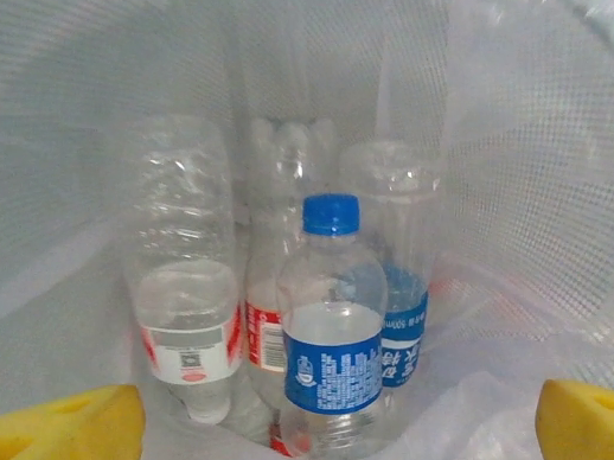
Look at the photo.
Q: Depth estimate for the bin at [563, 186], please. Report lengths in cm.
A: ~19.9 centimeters
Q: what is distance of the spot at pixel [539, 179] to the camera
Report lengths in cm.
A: ~21.0 centimeters
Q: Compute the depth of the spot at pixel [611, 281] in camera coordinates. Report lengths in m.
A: ~0.173 meters
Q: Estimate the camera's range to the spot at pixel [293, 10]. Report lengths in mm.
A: ~223 millimeters
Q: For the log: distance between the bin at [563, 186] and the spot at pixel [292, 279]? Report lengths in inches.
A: ~5.4 inches
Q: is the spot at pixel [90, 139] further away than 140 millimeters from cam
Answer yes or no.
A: Yes
